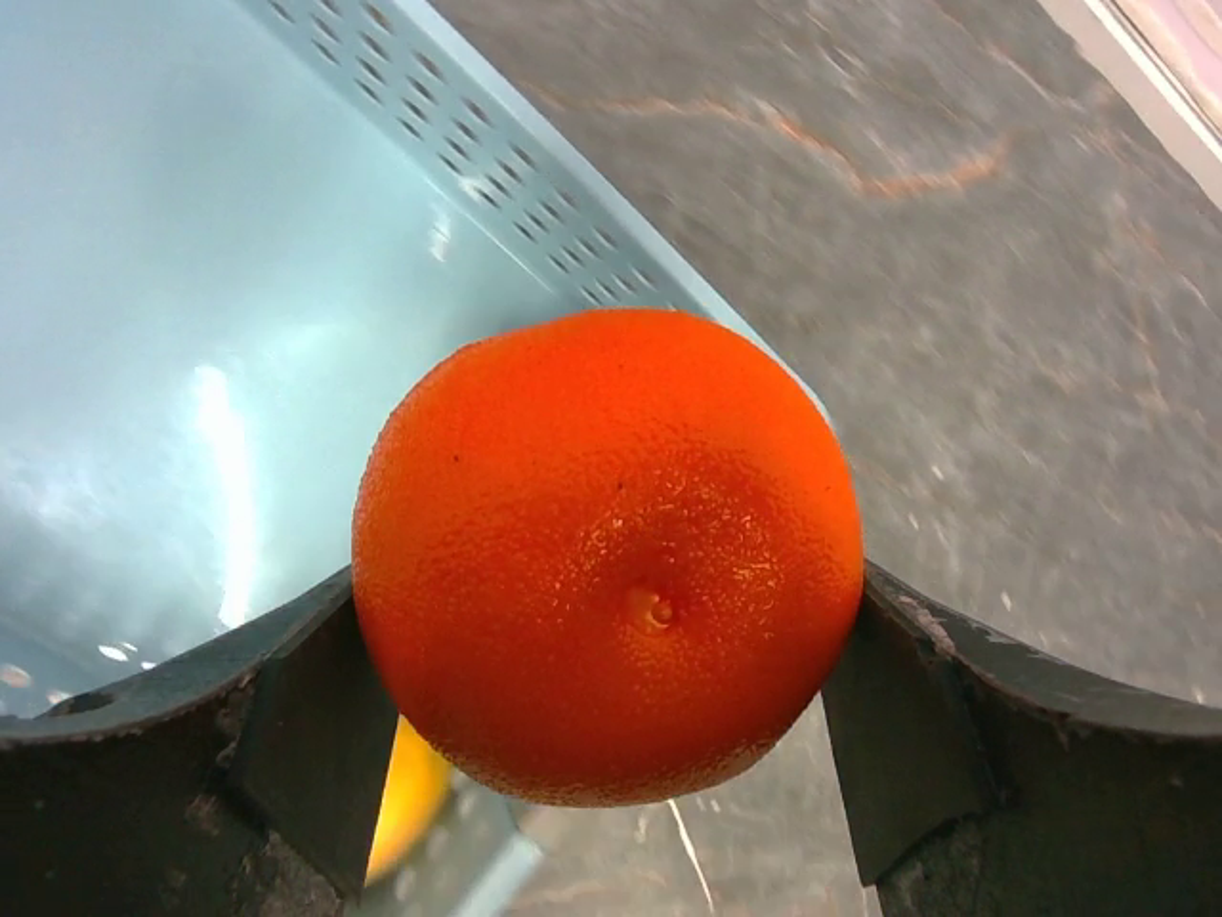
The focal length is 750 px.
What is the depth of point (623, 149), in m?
0.266
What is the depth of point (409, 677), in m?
0.098
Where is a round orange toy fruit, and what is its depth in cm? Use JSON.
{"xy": [608, 562], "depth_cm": 9.1}
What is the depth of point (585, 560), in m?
0.091
